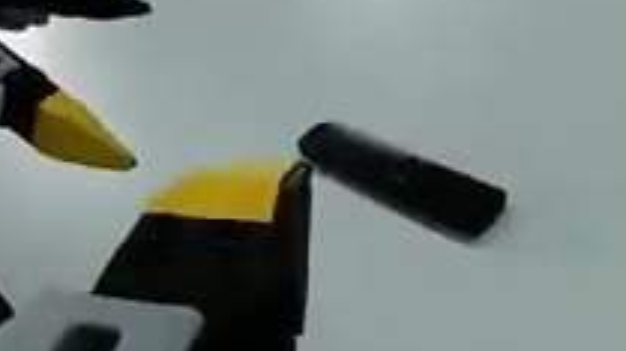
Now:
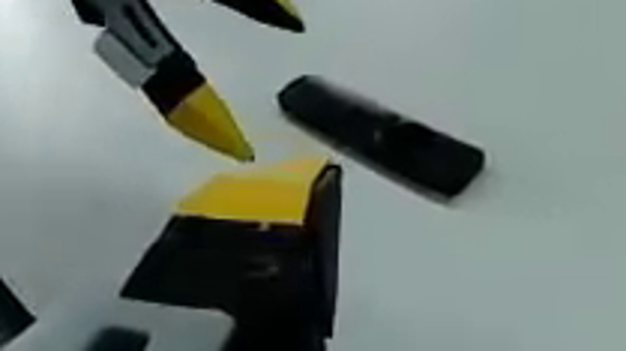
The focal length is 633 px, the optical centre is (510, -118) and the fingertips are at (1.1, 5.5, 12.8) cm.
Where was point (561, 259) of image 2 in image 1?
[583, 291]
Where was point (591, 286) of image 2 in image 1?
[613, 315]
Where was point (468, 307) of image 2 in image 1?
[492, 341]
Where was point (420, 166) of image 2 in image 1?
[442, 207]
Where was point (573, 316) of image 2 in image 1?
[596, 345]
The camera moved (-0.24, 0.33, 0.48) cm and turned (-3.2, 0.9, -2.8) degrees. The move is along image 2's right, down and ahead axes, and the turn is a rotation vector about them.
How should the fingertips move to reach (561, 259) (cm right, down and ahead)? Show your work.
In image 1: (583, 291)
Lens distortion: too large to triangulate
Depth by eye ~ 27.7 cm
Right of the camera ~ 2.6 cm
Down from the camera ~ 18.9 cm
Offset = (right, down, depth) - fingertips = (2.6, 18.9, 27.7) - (1.1, 5.5, 12.8) = (1.5, 13.4, 14.9) cm
Is that point where the fingertips would close? no
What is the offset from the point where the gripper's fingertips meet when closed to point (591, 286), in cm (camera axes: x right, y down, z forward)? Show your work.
In image 1: (613, 315)
Lens distortion: too large to triangulate
Depth by eye ~ 26.0 cm
Right of the camera ~ 3.9 cm
Down from the camera ~ 19.6 cm
Offset = (right, down, depth) - fingertips = (3.9, 19.6, 26.0) - (1.1, 5.5, 12.8) = (2.8, 14.1, 13.2) cm
Is that point where the fingertips would close? no
